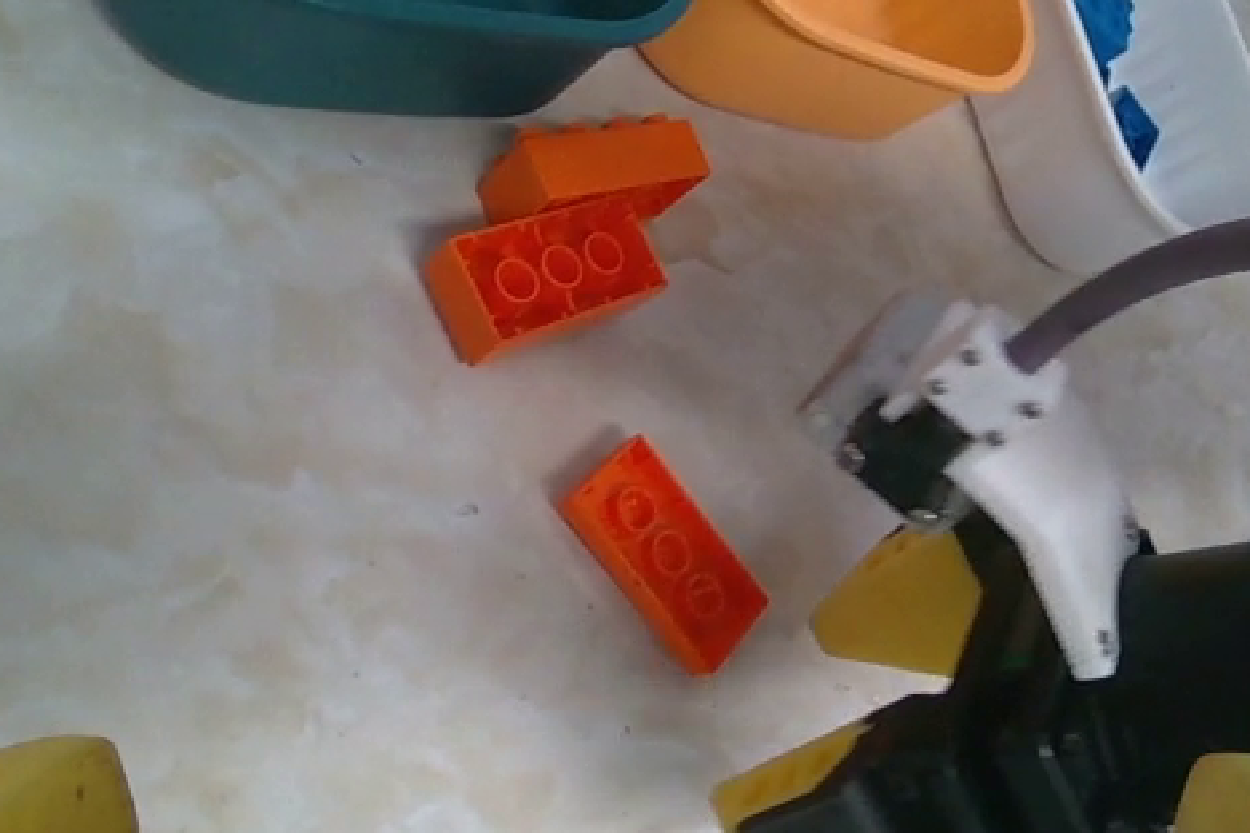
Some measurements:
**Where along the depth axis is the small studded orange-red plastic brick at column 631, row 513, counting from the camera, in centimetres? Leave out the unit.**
29.9

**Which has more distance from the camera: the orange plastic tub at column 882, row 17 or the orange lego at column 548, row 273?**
orange plastic tub

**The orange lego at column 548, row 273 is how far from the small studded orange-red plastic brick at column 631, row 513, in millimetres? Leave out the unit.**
71

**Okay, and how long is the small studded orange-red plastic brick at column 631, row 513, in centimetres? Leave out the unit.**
6.3

